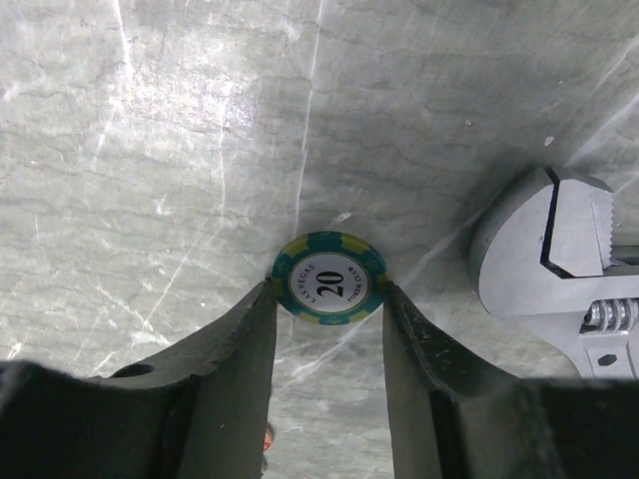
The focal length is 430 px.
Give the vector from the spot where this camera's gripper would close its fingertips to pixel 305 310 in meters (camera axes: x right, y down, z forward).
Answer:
(-0.010, 0.006, 0.000)

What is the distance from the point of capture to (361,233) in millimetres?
137

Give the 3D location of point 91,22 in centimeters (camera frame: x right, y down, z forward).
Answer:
(-5.5, -5.2, 10.7)

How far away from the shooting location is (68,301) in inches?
6.47

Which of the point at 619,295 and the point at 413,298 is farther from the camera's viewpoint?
the point at 413,298

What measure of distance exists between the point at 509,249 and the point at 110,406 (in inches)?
4.23

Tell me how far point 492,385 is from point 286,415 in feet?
0.495

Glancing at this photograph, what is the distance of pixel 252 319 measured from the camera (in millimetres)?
106

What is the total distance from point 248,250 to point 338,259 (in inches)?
1.20

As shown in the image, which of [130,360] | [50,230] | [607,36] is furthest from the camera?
[130,360]

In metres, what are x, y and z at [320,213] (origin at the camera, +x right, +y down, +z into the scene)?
(0.001, -0.008, 0.134)

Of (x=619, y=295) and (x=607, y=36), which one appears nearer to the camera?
(x=607, y=36)

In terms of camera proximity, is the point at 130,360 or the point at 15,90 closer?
the point at 15,90

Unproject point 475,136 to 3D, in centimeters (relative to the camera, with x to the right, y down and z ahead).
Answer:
(4.3, -2.8, 11.6)

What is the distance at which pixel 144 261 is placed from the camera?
15.1cm

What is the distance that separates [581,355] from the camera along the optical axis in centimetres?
14.8

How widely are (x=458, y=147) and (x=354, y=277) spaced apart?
52 mm

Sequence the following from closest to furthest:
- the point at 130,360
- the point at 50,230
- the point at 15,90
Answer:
the point at 15,90
the point at 50,230
the point at 130,360

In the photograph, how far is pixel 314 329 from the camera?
0.539ft

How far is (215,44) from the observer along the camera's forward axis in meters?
0.108

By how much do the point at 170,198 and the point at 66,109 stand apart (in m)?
0.035

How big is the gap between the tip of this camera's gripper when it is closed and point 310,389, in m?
0.060

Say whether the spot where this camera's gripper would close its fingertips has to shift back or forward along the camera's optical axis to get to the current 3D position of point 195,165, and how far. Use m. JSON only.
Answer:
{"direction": "back", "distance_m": 0.022}

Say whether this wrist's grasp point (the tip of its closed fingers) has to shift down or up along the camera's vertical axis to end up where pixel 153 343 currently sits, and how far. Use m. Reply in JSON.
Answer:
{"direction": "down", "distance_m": 0.023}

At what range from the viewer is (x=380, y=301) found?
0.146m

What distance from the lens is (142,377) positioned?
0.227 ft

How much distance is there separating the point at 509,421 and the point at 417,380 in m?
0.032
